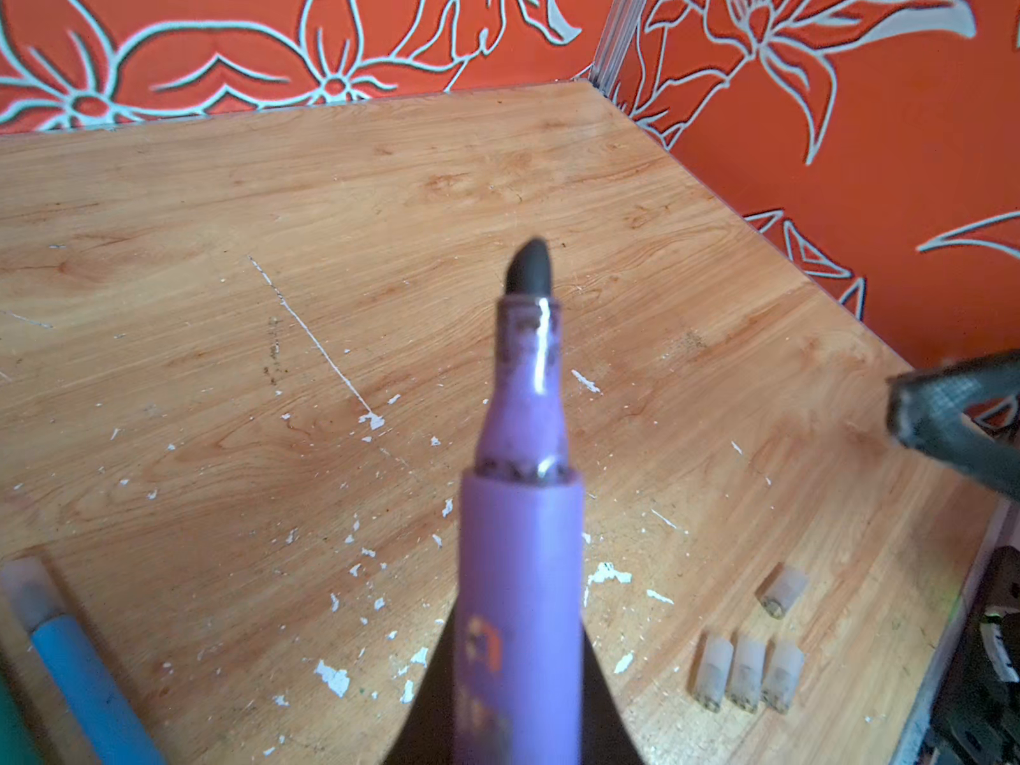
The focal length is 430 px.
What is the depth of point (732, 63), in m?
0.60
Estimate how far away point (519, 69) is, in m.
0.65
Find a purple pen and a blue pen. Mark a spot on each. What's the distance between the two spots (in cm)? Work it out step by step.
Purple pen: at (517, 697), depth ~ 4.7 cm
Blue pen: at (105, 715), depth ~ 18.8 cm
Difference across the image ~ 20.7 cm
Depth difference = 18.8 - 4.7 = 14.1 cm
Distance = sqrt(difference across the image**2 + depth difference**2) = sqrt(20.7**2 + 14.1**2) = 25.0 cm
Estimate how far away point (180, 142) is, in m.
0.40
